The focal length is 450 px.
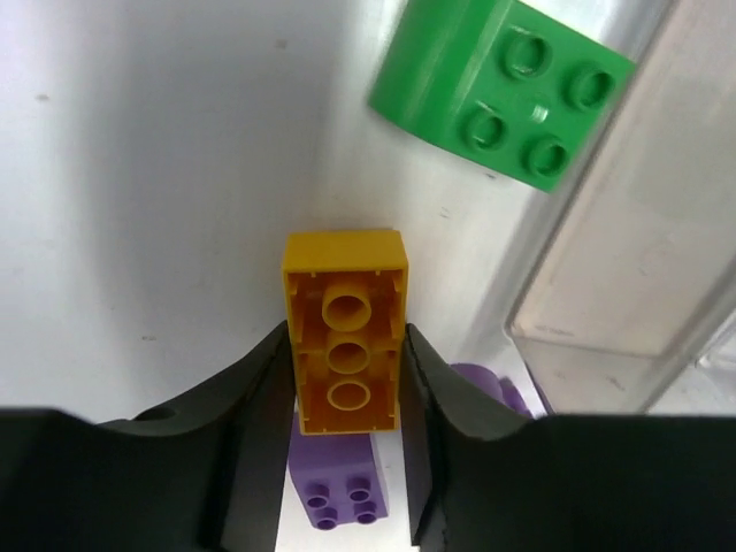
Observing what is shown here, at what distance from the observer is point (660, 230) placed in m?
0.138

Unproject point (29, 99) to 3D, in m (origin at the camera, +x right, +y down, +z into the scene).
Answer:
(-0.082, -0.044, 0.107)

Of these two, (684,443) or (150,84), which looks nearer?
(684,443)

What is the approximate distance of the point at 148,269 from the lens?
0.135 metres

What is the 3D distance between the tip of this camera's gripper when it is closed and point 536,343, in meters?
0.067

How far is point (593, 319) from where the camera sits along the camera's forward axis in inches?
6.14

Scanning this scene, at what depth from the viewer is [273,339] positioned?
0.123m

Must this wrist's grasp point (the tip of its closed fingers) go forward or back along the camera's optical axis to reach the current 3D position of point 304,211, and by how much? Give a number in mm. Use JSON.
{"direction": "back", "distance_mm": 22}

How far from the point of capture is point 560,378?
172mm

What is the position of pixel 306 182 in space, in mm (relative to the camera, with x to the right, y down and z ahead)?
(-17, -27, 123)

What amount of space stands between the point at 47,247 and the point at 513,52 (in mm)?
133

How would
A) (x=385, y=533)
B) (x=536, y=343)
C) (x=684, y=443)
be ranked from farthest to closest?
(x=385, y=533), (x=536, y=343), (x=684, y=443)

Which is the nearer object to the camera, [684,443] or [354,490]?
[684,443]

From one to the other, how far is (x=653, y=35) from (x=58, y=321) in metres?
0.187

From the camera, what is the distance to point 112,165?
0.384 ft

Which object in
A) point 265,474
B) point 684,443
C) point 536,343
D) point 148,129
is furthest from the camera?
point 536,343

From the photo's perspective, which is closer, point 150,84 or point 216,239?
point 150,84

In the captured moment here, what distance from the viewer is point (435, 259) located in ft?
0.456

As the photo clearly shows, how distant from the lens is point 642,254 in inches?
5.59

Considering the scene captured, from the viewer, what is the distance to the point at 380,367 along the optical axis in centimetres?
13.6

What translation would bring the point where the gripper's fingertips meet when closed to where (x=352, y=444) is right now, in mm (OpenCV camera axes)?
(0, 43, 15)

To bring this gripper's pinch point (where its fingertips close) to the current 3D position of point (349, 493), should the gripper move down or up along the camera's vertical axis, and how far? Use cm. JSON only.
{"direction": "down", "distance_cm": 6.3}

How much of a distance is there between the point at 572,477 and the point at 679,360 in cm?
17.2

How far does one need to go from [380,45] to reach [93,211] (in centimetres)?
8.9

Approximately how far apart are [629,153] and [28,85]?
154 mm

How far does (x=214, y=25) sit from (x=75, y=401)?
140 mm

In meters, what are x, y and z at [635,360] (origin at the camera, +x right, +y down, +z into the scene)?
(0.101, 0.029, 0.168)
